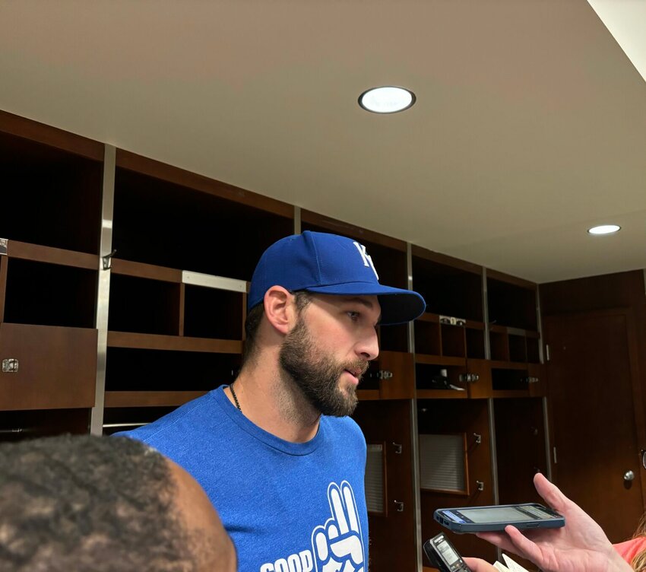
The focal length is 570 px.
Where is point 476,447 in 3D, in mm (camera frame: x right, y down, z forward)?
(816, 861, 3059)

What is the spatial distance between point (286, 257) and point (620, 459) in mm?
2906

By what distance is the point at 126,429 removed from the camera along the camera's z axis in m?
1.69

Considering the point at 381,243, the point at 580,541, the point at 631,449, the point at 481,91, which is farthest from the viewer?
the point at 631,449

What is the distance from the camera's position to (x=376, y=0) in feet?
3.15

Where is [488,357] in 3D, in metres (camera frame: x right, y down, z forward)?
(0.87, 0.38, 3.02)

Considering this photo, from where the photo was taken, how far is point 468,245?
267 cm

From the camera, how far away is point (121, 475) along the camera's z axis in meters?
0.21

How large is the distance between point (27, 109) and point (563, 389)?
317cm

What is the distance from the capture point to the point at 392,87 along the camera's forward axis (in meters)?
1.25

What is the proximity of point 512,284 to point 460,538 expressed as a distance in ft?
4.81

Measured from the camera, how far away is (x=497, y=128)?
1470mm

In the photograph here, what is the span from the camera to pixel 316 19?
3.33 ft

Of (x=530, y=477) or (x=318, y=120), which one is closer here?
(x=318, y=120)

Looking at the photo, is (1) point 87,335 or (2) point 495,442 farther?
(2) point 495,442

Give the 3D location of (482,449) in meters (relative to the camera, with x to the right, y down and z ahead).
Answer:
(0.84, 0.86, 3.03)

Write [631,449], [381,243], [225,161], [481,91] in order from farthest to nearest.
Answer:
1. [631,449]
2. [381,243]
3. [225,161]
4. [481,91]

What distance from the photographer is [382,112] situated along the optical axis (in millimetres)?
1366

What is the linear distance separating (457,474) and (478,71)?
244 centimetres

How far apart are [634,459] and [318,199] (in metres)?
2.37

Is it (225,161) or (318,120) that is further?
(225,161)

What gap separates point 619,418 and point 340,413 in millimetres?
2789

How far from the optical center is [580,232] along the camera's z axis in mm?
2479
